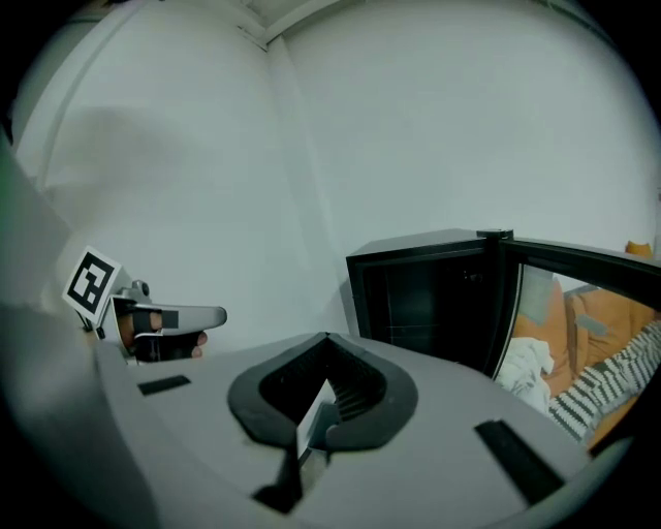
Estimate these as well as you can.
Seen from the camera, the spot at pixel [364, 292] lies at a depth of 397 mm.
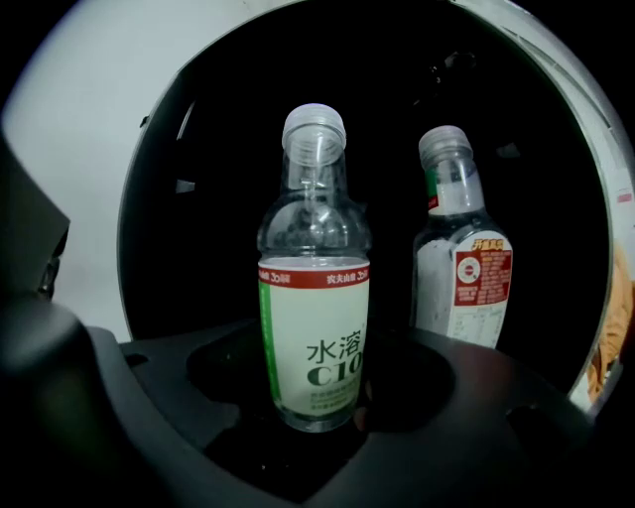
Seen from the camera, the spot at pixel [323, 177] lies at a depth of 69 mm.
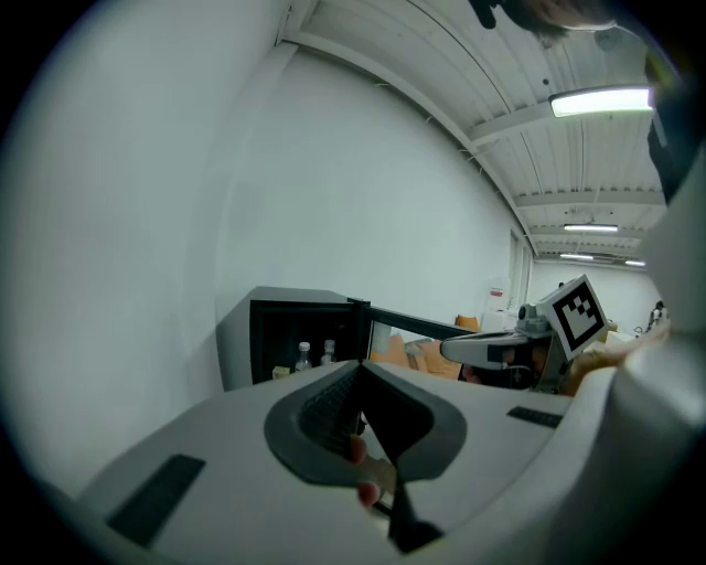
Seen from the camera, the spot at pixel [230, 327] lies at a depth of 668 mm.
